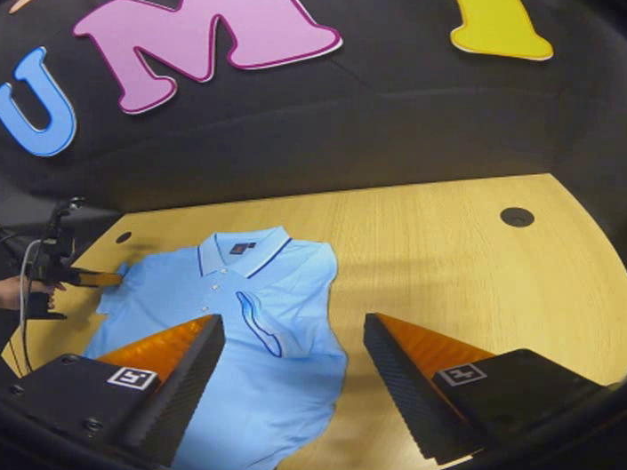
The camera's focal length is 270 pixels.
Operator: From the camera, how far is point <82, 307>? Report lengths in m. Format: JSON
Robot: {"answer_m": 0.403}
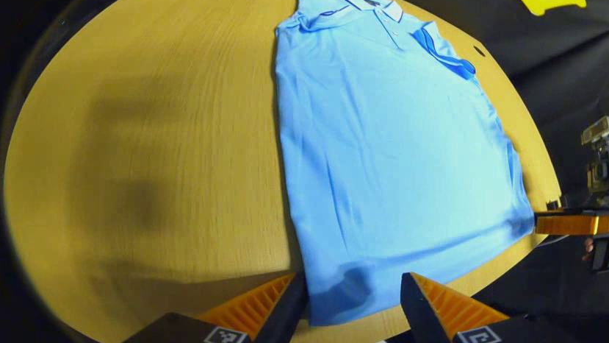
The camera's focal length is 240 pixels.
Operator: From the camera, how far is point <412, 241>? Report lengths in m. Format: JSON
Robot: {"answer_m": 0.177}
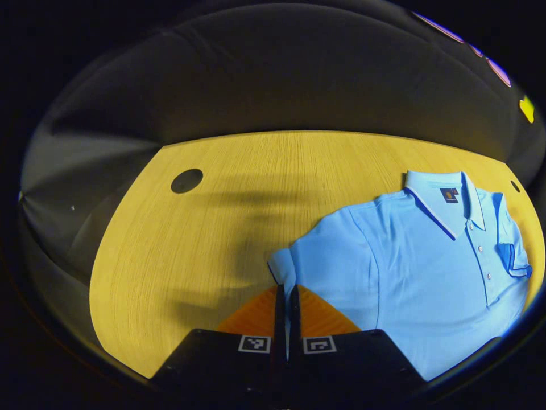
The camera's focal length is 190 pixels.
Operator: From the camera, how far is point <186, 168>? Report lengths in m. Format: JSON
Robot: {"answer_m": 0.279}
